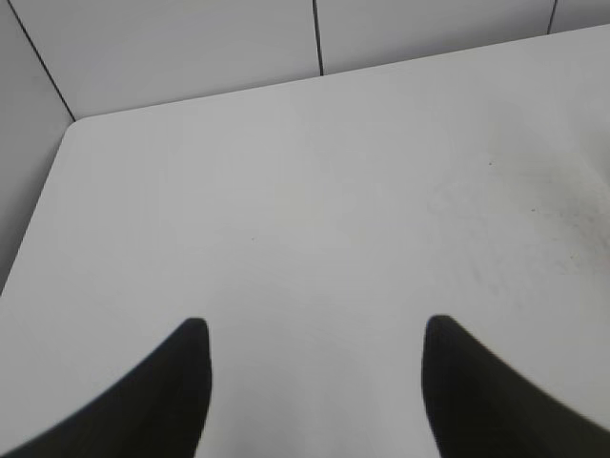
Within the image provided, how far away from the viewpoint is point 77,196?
0.584 m

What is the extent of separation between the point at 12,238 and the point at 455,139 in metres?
0.539

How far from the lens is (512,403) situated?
0.262ft

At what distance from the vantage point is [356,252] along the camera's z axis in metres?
0.459

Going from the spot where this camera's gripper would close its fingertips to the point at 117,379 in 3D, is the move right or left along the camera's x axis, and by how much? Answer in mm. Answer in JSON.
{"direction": "left", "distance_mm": 160}

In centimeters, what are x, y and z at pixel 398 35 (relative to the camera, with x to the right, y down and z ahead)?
(14.0, -26.4, 70.2)

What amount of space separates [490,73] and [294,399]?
1.698ft

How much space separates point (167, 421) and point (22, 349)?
42.0 cm

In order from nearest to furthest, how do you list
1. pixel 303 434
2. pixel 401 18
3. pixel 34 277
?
1. pixel 303 434
2. pixel 34 277
3. pixel 401 18

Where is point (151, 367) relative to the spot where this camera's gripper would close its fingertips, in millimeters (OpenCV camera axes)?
(-33, -5, -28)

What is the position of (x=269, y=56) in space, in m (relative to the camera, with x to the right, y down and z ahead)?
(-0.053, -0.232, 0.696)

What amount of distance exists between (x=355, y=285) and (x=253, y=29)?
1.372ft

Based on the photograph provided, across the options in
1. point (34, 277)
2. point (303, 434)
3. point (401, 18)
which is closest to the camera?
point (303, 434)

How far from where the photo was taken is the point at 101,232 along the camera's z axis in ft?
1.737

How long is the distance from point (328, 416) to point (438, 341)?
27.4 cm

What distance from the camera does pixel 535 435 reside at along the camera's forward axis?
71 mm

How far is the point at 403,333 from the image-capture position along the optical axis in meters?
0.391

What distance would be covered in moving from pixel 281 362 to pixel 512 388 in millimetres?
321

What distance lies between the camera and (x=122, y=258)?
496 millimetres

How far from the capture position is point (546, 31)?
0.731 metres

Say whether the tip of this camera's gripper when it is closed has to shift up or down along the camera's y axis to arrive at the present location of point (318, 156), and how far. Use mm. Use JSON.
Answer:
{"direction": "up", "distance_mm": 106}

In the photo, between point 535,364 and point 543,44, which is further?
point 543,44

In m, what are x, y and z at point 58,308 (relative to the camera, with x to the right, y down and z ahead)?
(-0.239, 0.092, 0.459)

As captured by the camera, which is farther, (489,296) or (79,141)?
(79,141)

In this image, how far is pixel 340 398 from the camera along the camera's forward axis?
0.359 m

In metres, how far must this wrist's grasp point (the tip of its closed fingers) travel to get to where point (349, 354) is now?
0.278

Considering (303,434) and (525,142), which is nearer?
(303,434)
